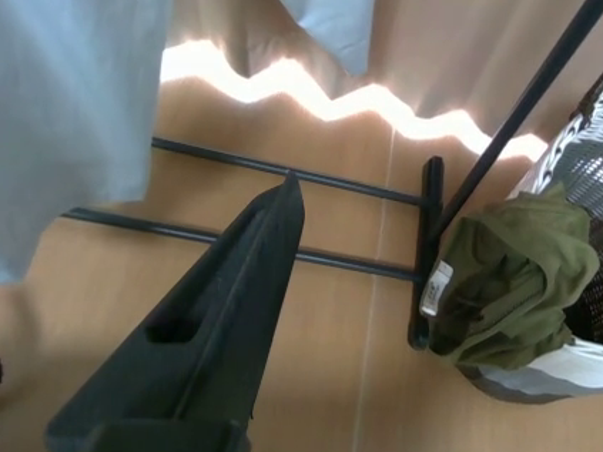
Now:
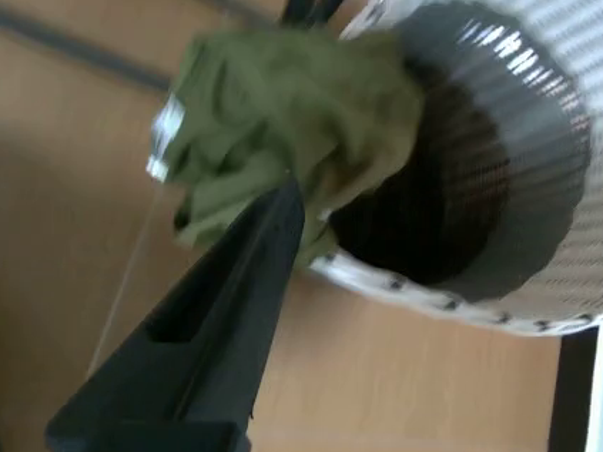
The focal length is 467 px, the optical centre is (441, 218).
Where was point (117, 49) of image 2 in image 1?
[327, 245]
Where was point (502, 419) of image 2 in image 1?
out of view
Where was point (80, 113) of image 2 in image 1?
[311, 297]
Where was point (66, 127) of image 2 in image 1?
[304, 310]
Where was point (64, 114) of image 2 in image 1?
[302, 300]
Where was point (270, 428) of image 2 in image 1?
out of view
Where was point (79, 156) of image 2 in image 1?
[314, 329]
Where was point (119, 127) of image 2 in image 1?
[336, 302]
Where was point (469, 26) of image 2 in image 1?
[579, 159]
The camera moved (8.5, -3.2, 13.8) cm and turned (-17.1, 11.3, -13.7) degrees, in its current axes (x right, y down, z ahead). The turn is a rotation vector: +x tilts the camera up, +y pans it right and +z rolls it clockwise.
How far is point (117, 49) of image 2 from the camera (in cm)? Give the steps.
Match in image 1: (327, 245)
Lens distortion: too large to triangulate
Depth by eye ~ 57.4 cm
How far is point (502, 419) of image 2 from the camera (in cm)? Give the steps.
Match in image 1: out of view, so can't triangulate
Depth by eye ~ 88.6 cm
